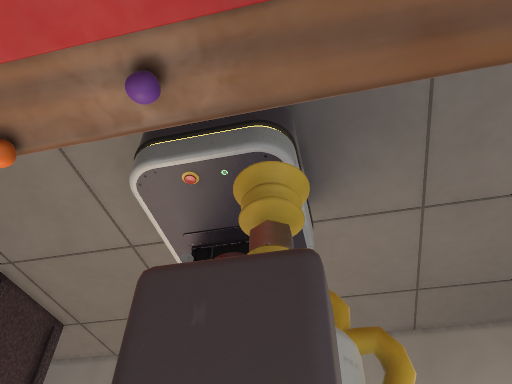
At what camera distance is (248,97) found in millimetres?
342

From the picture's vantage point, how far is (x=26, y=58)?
321 mm

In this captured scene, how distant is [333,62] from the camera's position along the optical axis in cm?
31.8

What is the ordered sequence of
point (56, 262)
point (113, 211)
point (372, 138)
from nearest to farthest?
point (372, 138) → point (113, 211) → point (56, 262)

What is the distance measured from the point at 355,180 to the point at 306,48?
1.22 m

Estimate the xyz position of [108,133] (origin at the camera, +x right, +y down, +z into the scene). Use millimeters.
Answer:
(-132, -52, 373)

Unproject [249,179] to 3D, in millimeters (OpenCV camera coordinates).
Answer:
(-2, -4, 129)

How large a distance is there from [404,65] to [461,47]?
0.134 feet

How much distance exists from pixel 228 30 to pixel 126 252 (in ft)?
5.46

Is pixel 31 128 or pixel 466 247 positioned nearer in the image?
pixel 31 128

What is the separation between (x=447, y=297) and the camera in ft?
6.70

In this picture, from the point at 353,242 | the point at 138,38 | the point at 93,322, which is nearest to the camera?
the point at 138,38

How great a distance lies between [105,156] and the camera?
142.9cm

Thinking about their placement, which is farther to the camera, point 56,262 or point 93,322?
point 93,322

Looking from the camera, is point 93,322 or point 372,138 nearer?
point 372,138

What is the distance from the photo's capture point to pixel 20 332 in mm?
2020

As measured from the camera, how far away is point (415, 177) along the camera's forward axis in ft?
4.82

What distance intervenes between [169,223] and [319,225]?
648 mm

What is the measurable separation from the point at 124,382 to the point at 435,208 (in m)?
1.68

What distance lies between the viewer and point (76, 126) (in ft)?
1.21

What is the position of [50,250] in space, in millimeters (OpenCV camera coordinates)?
(-903, 257, 1828)

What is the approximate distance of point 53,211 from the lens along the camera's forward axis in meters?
1.64

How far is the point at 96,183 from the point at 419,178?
1.16 meters
